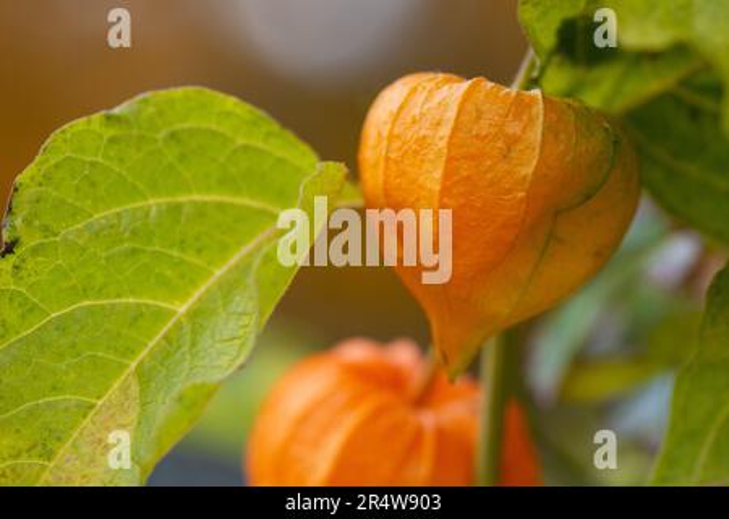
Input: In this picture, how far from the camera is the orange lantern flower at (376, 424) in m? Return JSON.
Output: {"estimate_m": 0.309}
